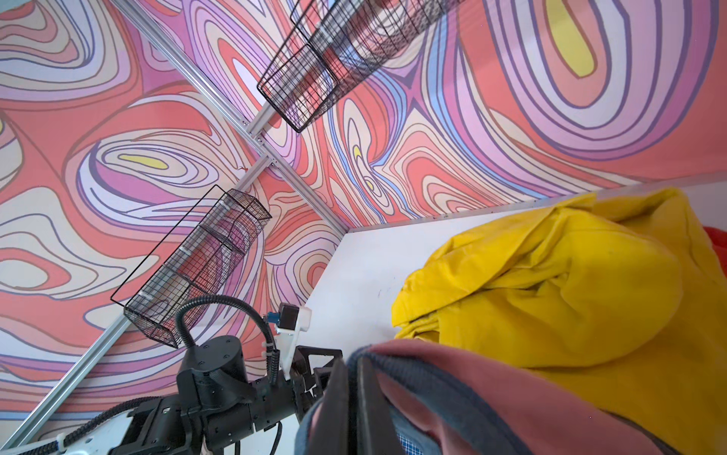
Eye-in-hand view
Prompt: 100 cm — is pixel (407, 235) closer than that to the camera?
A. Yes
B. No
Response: A.

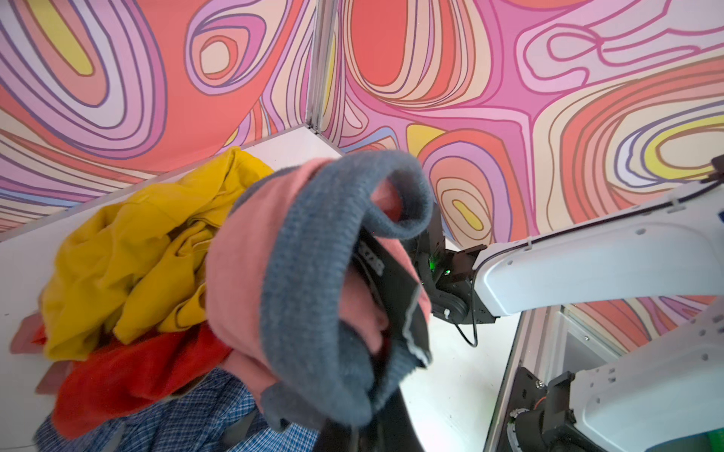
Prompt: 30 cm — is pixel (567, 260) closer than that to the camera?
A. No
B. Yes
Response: B.

